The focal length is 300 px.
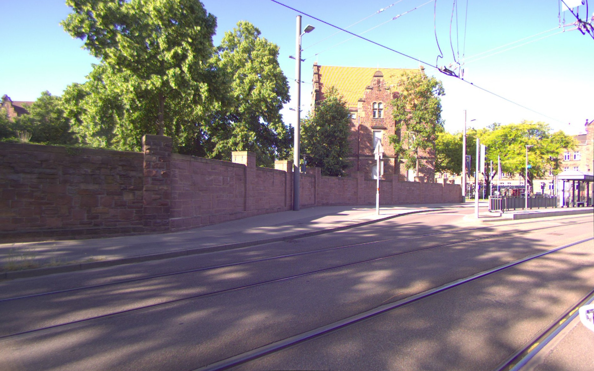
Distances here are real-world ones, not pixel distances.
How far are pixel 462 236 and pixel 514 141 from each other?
161 ft

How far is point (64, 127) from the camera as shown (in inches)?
2341

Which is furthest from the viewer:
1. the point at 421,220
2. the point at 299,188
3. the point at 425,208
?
the point at 425,208

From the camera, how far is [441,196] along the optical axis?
3377 cm

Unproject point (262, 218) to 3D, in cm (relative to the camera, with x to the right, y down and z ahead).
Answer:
(-149, 119, 1232)

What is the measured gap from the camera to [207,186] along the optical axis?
10732 mm

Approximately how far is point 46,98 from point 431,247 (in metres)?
78.0

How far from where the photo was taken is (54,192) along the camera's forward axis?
25.3ft

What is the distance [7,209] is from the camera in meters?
7.20

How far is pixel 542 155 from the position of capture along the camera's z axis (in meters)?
45.8

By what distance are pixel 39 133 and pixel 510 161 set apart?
272 feet

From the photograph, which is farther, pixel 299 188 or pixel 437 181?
pixel 437 181

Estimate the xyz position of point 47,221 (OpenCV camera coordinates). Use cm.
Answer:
(-630, 81, 763)

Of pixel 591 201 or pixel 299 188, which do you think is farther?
pixel 591 201

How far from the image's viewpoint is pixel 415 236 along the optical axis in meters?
9.72

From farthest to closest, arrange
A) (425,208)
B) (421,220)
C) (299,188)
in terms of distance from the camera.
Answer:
(425,208) > (299,188) > (421,220)

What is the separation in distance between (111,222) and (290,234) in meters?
5.06

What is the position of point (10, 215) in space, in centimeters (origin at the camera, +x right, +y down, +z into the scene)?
(-687, 62, 725)

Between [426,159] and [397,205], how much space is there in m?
24.3

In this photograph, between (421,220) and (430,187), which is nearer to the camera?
(421,220)

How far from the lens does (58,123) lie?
5829 cm

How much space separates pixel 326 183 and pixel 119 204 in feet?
50.8

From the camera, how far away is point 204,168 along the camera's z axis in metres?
10.5
